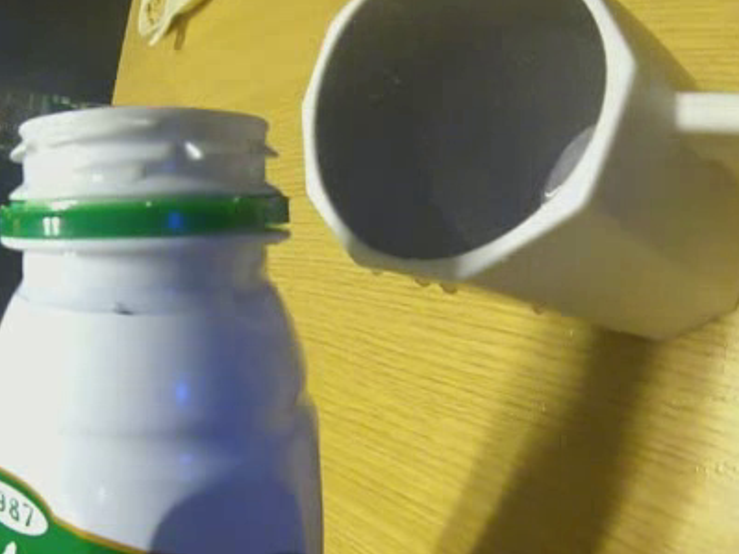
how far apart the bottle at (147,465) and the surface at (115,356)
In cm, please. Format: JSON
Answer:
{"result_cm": 1.5}
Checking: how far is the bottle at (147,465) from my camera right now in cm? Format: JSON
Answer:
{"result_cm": 6.3}
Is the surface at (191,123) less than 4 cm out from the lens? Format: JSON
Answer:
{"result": false}
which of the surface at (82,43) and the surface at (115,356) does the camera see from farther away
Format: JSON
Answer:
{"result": "surface at (82,43)"}
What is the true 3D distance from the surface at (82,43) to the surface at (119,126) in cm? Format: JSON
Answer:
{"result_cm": 83.6}
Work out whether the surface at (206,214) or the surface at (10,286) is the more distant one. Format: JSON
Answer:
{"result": "surface at (10,286)"}
